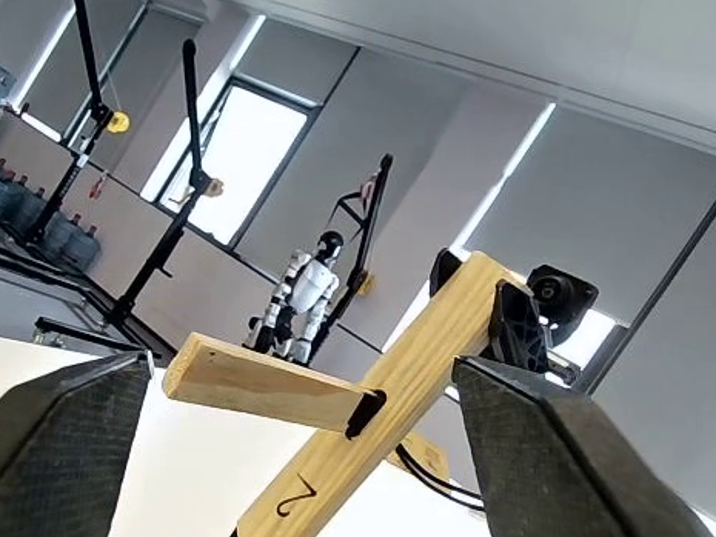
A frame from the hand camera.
**Question:** I'm checking: point (487, 473) further than 15 centimeters from the camera?
A. Yes
B. No
**Answer:** B

**Question:** Can you estimate how far point (322, 383) is from point (587, 451)?
A. 15.0 centimeters
B. 10.1 centimeters
**Answer:** A

**Question:** From where this photo was taken, how far away is point (478, 310)?
A. 24.3 centimeters
B. 47.4 centimeters
**Answer:** A

**Question:** Please report the distance between the lens and point (242, 371).
A. 27.9 centimeters
B. 9.9 centimeters
C. 16.6 centimeters
**Answer:** C

